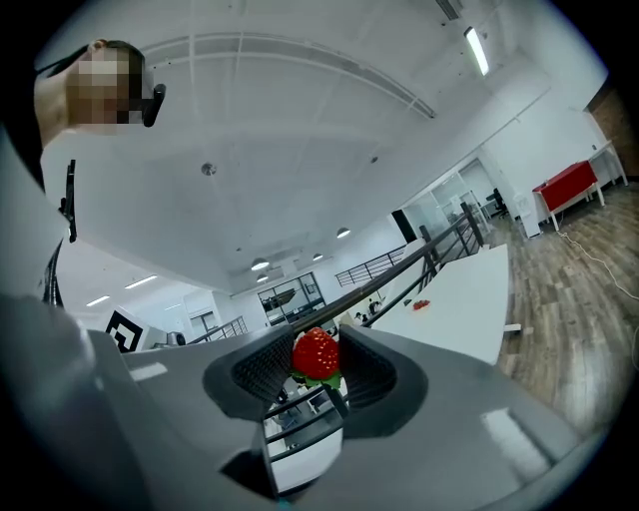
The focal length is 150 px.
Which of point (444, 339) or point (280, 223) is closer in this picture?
point (444, 339)

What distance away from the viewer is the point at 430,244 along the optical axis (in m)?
1.402

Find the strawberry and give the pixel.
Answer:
(317,354)

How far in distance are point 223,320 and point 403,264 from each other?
5405mm

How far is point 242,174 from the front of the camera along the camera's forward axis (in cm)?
241.6

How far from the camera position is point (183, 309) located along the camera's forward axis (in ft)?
12.376

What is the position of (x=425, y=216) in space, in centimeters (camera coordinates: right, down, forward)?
(435.2, -150.9, 529.5)

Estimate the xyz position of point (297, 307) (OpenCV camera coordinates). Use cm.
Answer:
(-120.6, 301.9, 794.9)

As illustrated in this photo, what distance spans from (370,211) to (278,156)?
3.959 meters

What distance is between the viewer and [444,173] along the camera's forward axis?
9.355ft

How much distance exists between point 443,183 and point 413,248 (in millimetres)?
3232

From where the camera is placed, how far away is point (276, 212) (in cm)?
392.0

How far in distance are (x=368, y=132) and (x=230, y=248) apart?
4794mm

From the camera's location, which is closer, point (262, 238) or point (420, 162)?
point (420, 162)

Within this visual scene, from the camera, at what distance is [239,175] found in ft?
7.864

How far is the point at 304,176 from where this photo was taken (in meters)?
3.225

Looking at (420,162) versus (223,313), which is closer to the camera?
(420,162)

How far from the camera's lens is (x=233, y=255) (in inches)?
181.18
